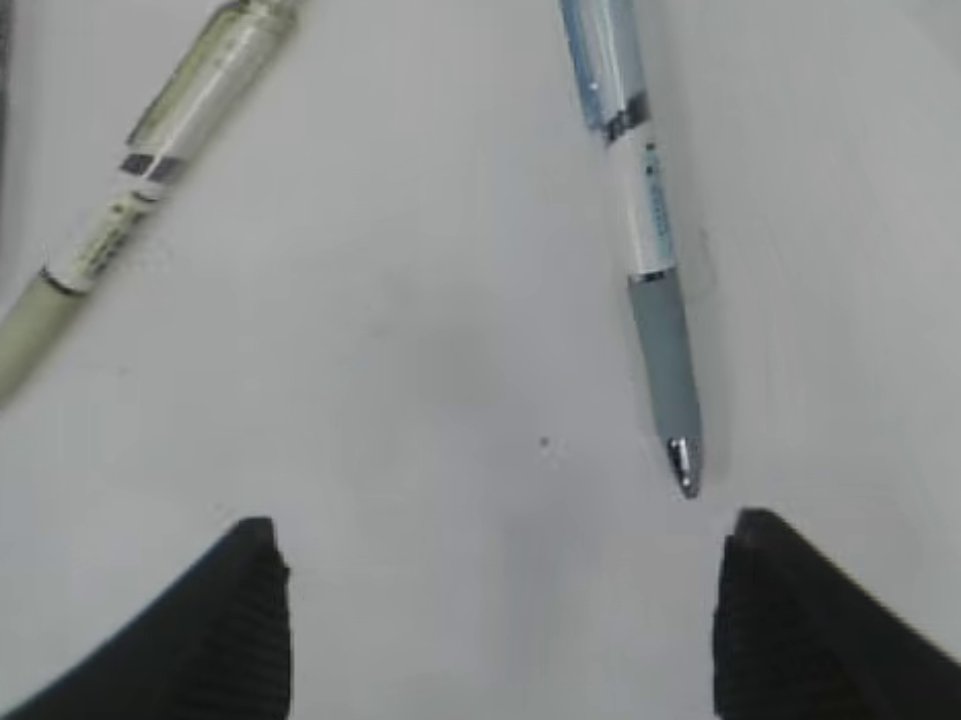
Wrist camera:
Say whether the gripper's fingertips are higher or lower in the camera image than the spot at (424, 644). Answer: higher
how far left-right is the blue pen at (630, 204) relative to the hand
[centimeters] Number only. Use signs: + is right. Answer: 3.3
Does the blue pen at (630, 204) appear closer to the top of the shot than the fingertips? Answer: yes
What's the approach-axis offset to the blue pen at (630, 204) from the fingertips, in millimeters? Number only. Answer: 122
